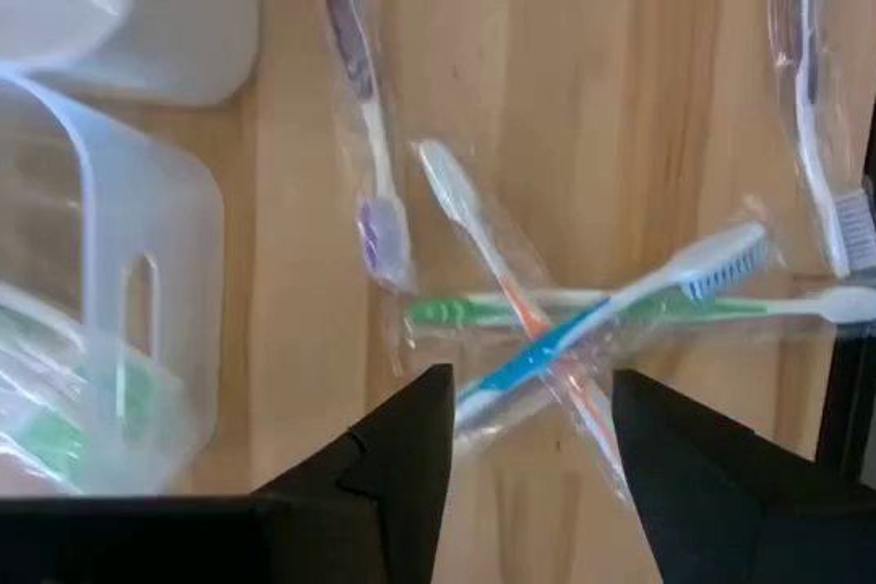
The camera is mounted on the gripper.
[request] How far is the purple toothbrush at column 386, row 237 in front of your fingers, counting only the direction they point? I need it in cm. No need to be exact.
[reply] Around 9 centimetres forward.
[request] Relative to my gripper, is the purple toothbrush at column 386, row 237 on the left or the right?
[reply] For the purple toothbrush at column 386, row 237, it's left.
